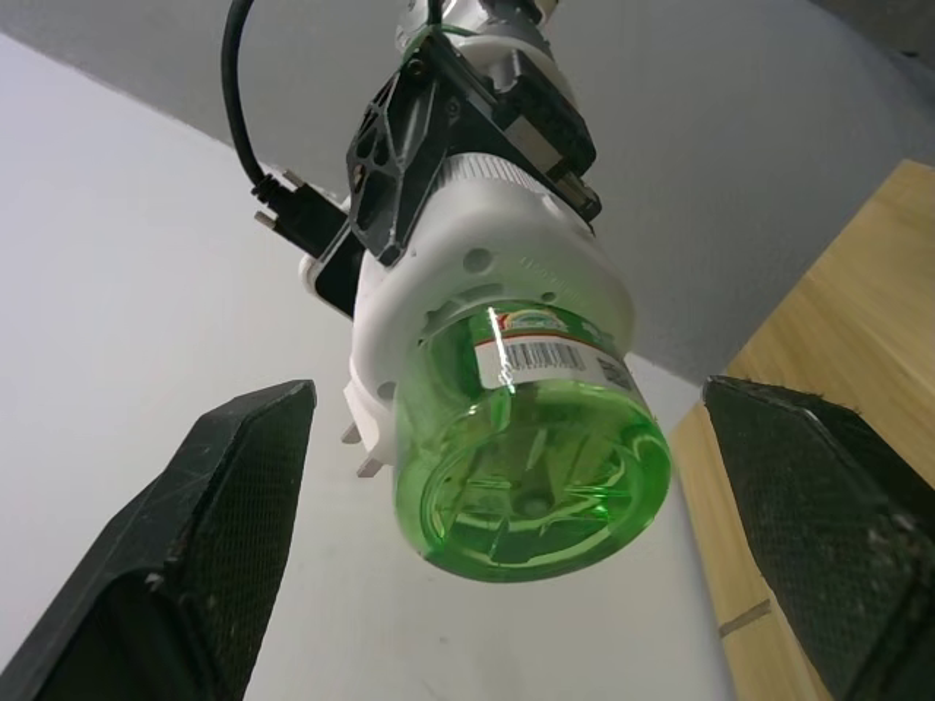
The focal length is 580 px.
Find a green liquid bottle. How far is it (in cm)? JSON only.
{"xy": [533, 463], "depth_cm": 9.6}
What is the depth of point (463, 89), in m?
0.15
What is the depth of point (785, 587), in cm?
7.8
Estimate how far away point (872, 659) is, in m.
0.06
